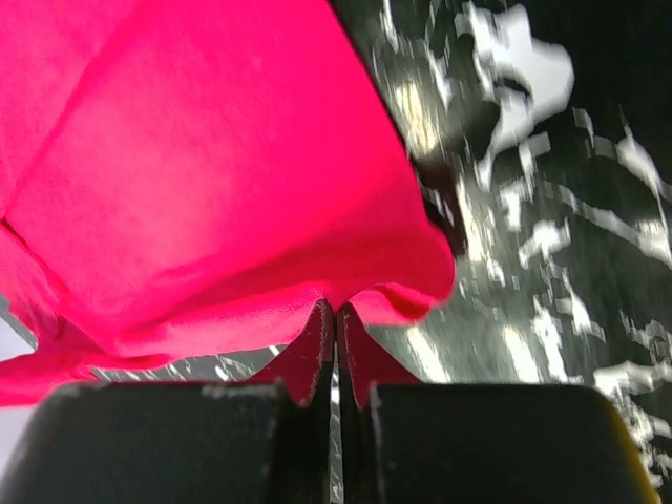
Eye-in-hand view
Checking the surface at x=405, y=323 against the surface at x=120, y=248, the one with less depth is the surface at x=405, y=323.
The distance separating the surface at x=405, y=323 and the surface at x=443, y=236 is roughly 64 millimetres.
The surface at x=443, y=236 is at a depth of 177 millimetres.
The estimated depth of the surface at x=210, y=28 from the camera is 167 millimetres.
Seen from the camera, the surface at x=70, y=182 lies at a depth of 299 millimetres.
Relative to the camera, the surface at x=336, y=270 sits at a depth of 203 millimetres.
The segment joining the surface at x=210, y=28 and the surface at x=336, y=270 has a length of 118 millimetres.
